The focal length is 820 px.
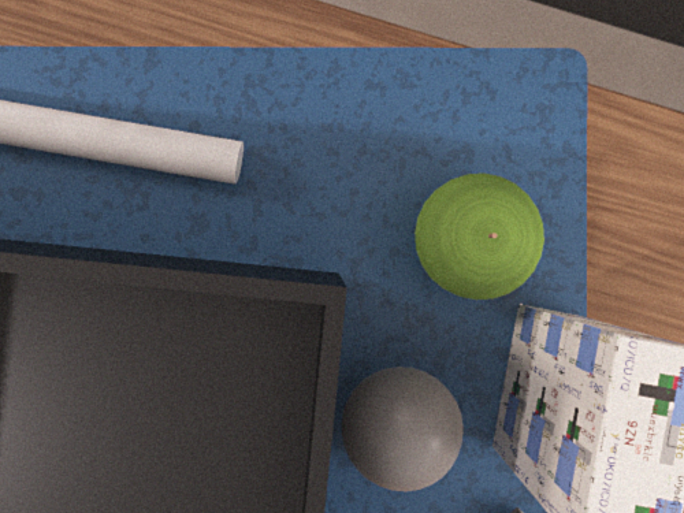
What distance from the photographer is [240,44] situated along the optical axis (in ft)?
1.60

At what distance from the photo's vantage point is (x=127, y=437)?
48.6cm

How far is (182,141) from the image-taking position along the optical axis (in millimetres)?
463

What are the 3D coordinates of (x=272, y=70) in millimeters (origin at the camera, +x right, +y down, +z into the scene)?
(-41, -112, 488)

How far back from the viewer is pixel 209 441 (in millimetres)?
487

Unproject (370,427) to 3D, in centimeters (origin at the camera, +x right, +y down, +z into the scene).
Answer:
(1.4, 8.9, 43.2)

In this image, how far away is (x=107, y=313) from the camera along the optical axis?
484mm

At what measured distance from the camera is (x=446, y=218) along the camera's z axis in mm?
434

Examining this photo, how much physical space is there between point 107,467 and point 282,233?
0.17 m

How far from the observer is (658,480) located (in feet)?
1.08

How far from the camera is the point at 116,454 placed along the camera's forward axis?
486 mm

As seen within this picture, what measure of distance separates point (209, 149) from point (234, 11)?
0.297 feet

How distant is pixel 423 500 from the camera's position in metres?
0.49

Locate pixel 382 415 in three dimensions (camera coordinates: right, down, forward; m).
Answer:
(0.021, 0.082, 0.430)

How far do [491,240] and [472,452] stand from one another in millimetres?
141

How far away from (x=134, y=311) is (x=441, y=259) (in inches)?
7.26
